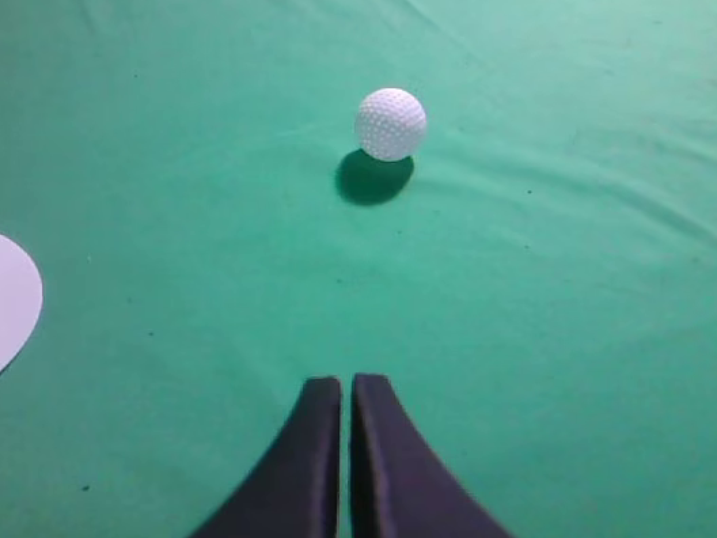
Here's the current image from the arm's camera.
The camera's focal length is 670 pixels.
The range from the camera to point 281,122 is 0.41 m.
By my estimate, point 67,0 is 0.52 m from the camera.
The camera sees point 236,343 at a depth of 0.30 m.
In camera coordinates, point 367,196 has a depth of 0.37 m.
Along the camera's viewing axis, point 143,45 is 0.47 m out.
